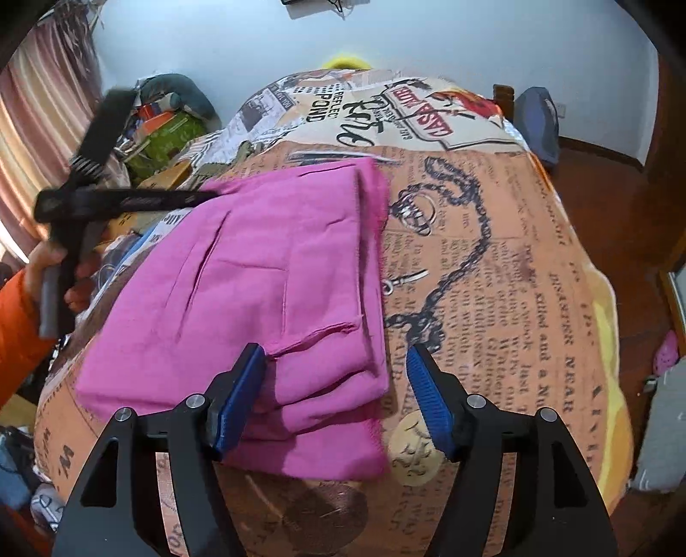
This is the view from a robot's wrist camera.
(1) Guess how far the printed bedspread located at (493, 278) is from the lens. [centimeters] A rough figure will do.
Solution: Roughly 17 cm.
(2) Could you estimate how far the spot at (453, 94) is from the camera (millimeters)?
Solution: Roughly 375 mm.
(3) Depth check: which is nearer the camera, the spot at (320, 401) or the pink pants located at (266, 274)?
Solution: Going with the spot at (320, 401).
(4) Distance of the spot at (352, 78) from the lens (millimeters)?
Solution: Roughly 527 mm.
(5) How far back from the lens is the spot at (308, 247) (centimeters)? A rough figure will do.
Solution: 16 cm from the camera.
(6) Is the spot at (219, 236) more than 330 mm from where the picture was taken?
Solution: No
